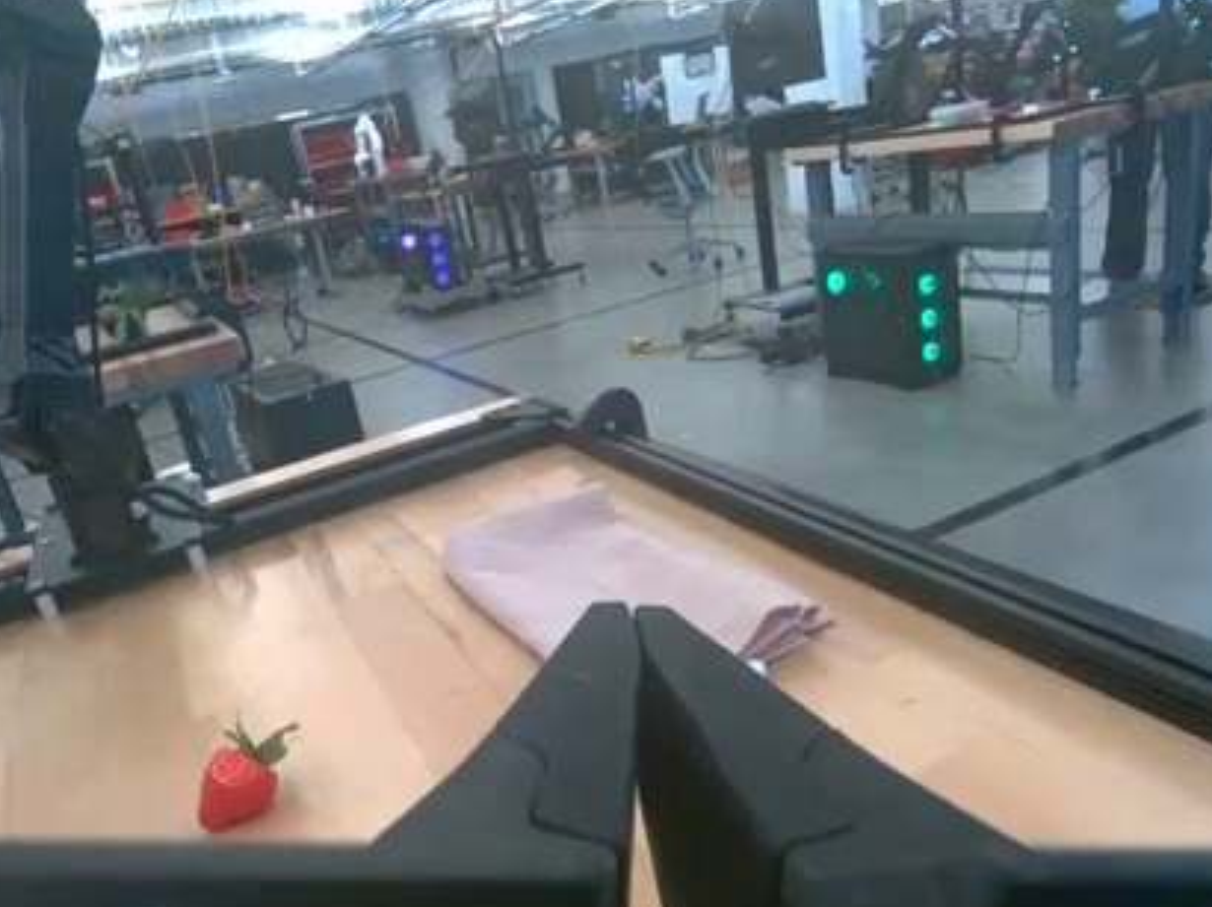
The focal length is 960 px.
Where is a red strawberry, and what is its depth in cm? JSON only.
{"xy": [237, 778], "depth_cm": 40.9}
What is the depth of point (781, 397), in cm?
382.1
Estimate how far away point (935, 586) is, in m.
0.454
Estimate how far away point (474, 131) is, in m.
4.990
